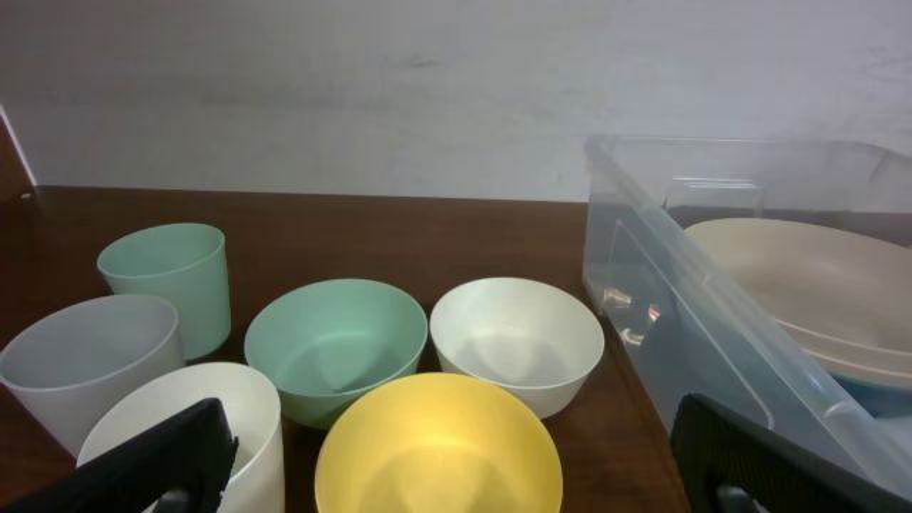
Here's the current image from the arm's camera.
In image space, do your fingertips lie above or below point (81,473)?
The fingertips appear above point (81,473) in the photo.
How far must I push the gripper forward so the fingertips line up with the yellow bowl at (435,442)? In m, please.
The yellow bowl at (435,442): 0.134m.
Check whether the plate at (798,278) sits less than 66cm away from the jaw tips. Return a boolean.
true
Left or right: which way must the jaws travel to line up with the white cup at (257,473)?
Looks like left.
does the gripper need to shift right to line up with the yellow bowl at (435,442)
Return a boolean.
false
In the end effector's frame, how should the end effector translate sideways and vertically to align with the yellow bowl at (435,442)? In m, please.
It's 0.013m left and 0.155m down.
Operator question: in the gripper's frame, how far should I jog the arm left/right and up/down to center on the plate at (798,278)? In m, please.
It's 0.304m right and 0.124m down.
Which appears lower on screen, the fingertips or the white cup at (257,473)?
In the picture, the white cup at (257,473) appears lower than the fingertips.
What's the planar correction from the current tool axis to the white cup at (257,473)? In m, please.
Shift 0.080m left and 0.087m down.
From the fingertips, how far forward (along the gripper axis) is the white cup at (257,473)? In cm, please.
About 5.7cm.
